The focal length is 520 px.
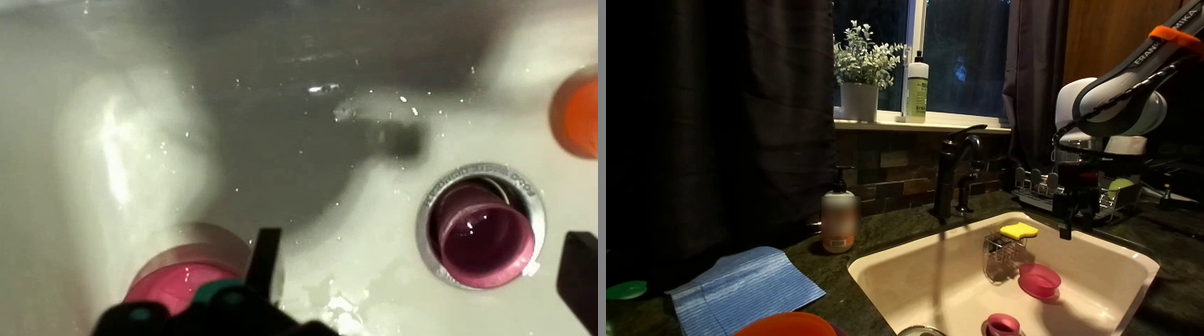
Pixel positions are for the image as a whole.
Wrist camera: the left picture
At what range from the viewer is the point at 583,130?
38.1 cm

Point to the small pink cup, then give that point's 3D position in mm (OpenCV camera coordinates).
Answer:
(487, 241), at (160, 63, 430)

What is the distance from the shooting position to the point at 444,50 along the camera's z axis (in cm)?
41.6

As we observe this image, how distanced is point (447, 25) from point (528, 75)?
0.257ft

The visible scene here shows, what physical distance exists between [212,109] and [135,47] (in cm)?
7.4

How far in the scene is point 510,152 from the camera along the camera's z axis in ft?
1.40

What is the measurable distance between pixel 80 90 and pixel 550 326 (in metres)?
0.44

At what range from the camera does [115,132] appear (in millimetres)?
431

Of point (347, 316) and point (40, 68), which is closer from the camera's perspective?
point (40, 68)

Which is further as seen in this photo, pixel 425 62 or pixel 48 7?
pixel 425 62

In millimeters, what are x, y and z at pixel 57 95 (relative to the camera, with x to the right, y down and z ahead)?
(-180, -54, 398)

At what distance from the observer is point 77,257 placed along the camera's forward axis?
1.355 ft

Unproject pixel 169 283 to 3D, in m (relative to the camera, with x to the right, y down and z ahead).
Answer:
(-0.108, 0.097, 0.430)

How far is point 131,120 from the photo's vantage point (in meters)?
0.43

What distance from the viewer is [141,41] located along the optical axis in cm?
41.3

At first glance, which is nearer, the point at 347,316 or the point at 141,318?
the point at 141,318

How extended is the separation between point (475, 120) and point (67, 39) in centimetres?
31.8

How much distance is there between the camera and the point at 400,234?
44.0 centimetres
